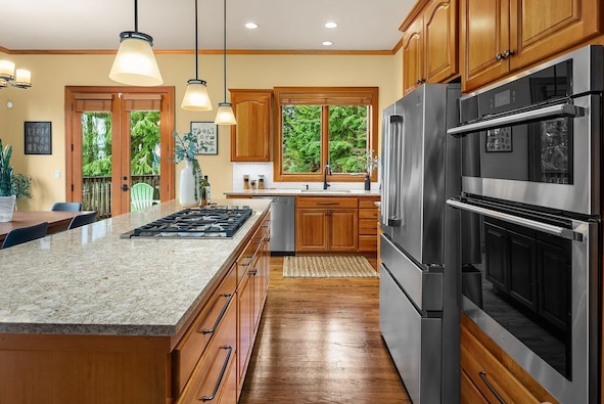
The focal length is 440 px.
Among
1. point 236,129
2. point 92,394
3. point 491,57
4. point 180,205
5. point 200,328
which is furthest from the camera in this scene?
point 236,129

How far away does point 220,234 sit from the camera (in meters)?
2.01

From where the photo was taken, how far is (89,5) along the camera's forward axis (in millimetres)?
4702

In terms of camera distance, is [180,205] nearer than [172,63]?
Yes

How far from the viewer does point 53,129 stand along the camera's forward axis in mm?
6513

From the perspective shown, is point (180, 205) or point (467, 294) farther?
point (180, 205)

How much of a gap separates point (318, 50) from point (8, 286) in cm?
586

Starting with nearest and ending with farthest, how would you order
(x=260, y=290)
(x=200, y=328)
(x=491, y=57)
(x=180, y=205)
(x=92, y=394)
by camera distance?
(x=92, y=394) < (x=200, y=328) < (x=491, y=57) < (x=260, y=290) < (x=180, y=205)

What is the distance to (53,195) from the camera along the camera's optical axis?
6573mm

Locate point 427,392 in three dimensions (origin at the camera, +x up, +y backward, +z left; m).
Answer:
(-0.86, -1.98, -0.57)

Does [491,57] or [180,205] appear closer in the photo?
[491,57]

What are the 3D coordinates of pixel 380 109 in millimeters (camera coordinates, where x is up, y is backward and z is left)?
(1354, -6469, -1159)

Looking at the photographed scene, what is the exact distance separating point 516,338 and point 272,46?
5.63 m

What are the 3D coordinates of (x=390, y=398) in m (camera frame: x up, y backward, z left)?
(-1.01, -2.23, -0.46)

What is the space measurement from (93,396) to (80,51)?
21.9 ft

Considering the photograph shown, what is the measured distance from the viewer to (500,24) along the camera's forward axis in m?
1.54

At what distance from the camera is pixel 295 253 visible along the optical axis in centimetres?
604

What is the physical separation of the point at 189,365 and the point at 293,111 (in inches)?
229

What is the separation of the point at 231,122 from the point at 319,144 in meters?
3.17

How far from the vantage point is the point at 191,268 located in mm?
1388

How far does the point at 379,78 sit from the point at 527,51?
17.4ft

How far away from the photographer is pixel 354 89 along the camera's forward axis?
6.49m

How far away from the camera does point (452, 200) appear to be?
182 cm
